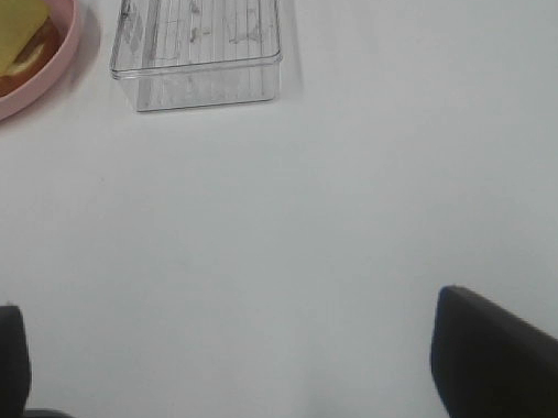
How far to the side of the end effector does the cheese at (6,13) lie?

16.9cm to the left.

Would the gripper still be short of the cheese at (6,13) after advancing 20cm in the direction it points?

Yes.

